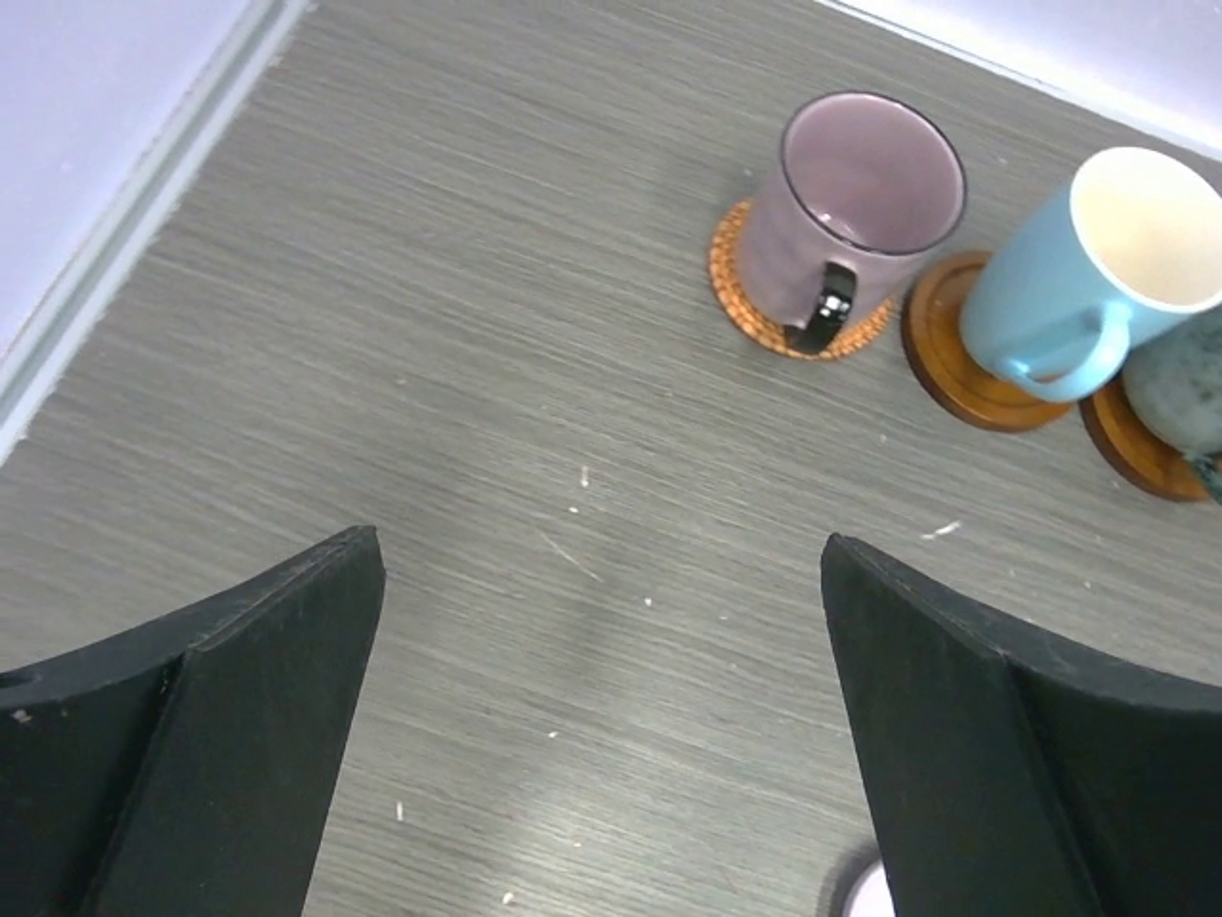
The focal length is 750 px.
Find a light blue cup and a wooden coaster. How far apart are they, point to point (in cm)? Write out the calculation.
Light blue cup: at (1083, 277), depth ≈ 31.8 cm
Wooden coaster: at (753, 323), depth ≈ 40.0 cm
Gap across the image ≈ 12.7 cm
Depth gap = 40.0 − 31.8 = 8.2 cm
Straight-line distance = √(gap across the image² + depth gap²) = √(12.7² + 8.2²) = 15.1 cm
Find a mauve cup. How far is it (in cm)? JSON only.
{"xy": [863, 195], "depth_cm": 39.6}
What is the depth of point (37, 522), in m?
0.322
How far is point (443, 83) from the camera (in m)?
0.426
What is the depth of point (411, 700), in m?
0.321
